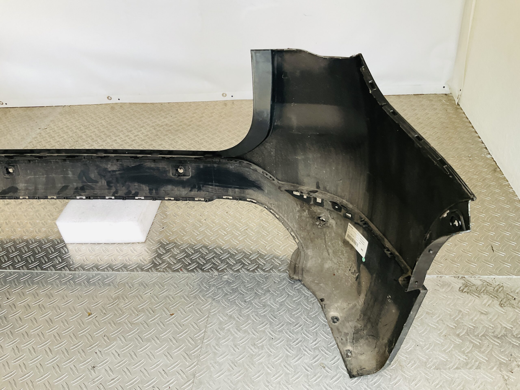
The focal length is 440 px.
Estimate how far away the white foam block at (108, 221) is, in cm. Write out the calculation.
Edges: (56, 221), (153, 221)
Real size ≈ 31.0 cm
Apparent size = 153 - 56 = 97 px
Distance from the camera = focal length × real size / apparent size = 440 × 31.0 / 97 = 140.6 cm
